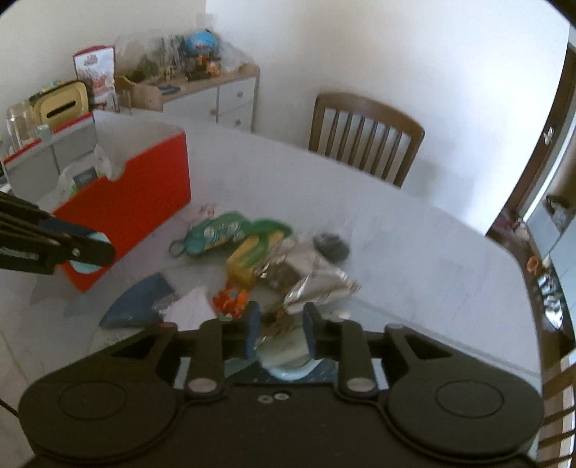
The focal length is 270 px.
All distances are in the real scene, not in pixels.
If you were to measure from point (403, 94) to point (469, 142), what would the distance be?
339mm

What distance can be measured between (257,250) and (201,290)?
7.0 centimetres

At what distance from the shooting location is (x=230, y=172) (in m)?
0.43

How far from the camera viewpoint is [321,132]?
3.388ft

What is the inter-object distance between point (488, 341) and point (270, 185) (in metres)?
0.40

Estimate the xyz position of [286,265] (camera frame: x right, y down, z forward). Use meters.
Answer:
(0.003, 0.019, 0.251)

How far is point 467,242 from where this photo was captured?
390 millimetres

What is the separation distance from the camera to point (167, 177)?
300mm

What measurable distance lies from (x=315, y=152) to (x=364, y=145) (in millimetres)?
208

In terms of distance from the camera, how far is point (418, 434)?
3.7 cm

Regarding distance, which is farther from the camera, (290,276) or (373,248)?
(373,248)

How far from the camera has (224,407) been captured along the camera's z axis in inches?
1.96

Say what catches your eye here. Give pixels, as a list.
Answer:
- orange toy [230, 300]

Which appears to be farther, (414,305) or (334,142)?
(334,142)

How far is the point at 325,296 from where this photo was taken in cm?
25.4

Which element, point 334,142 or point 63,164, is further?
point 334,142

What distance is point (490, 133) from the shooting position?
76.7 centimetres

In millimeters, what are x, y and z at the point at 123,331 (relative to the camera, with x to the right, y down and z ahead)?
(-156, 83, 219)
